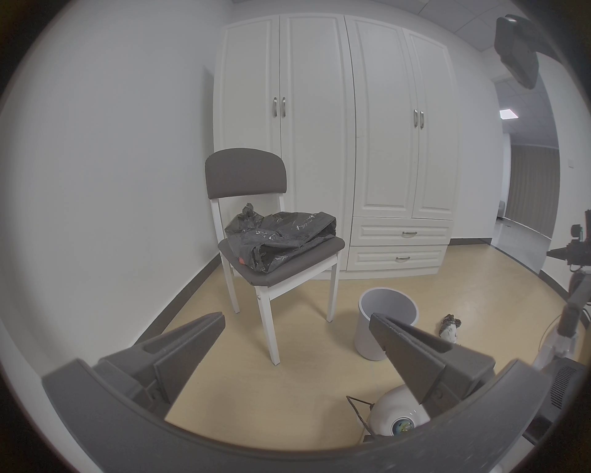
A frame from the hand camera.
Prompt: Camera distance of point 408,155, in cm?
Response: 73 cm

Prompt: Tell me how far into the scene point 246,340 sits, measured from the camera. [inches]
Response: 25 in

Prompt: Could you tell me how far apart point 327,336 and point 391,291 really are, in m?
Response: 0.35 m

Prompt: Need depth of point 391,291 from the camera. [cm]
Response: 58 cm

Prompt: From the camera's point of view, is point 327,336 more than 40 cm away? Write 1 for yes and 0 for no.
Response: 1

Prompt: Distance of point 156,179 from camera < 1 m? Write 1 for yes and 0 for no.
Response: 1

